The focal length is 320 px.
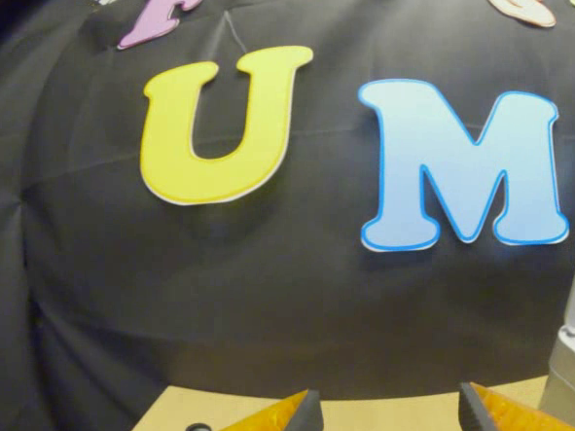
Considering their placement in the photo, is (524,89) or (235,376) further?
(235,376)

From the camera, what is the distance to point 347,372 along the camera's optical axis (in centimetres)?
53.0

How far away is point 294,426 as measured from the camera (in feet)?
0.32

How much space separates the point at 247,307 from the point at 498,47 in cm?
77.1

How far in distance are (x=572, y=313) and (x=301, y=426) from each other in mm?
345

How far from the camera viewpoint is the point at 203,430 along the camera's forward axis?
48.5 centimetres

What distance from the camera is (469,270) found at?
1.546 ft

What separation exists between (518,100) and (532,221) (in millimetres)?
273

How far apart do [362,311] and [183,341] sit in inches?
15.45

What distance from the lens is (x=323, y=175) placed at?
519 millimetres

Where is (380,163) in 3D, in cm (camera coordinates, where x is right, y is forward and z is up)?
(15.0, 49.6, 10.0)

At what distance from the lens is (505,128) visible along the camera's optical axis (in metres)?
0.44

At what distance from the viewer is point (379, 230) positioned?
49.5cm

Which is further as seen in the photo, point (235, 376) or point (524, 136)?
point (235, 376)

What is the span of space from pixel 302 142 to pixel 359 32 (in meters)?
0.28

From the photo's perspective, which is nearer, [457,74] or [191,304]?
[457,74]

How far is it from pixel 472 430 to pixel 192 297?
0.57m

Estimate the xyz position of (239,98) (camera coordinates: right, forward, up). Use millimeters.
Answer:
(-103, 544, 244)

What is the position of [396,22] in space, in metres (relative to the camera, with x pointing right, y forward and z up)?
(0.168, 0.483, 0.446)

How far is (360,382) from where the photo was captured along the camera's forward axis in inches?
20.74

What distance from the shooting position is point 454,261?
47.6 cm
